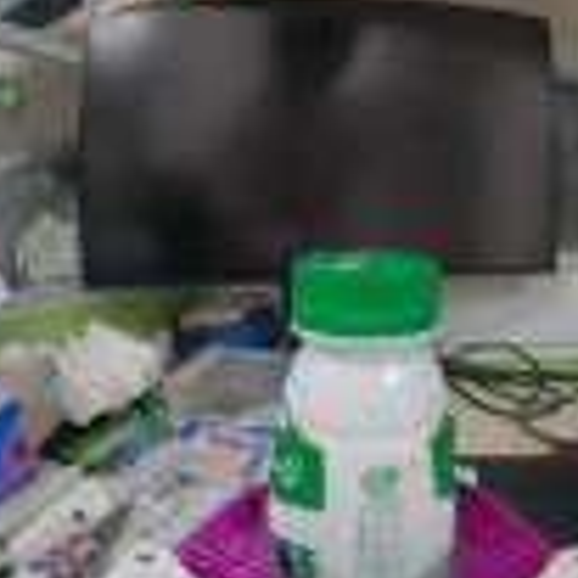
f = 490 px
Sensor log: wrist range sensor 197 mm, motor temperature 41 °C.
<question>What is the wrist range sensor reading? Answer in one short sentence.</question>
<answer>The wrist range sensor reads 197 mm.</answer>
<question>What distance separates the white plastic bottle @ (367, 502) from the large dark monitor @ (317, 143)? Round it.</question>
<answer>46 centimetres</answer>
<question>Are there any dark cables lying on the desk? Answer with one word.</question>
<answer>Yes</answer>
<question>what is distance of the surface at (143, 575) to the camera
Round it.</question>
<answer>9 centimetres</answer>
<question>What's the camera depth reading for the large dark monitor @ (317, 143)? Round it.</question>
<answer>51 centimetres</answer>
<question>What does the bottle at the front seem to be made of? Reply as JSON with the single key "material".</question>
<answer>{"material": "plastic"}</answer>
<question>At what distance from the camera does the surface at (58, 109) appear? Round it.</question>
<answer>49 centimetres</answer>
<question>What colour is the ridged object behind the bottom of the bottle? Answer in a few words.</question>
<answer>Bright purple or magenta.</answer>
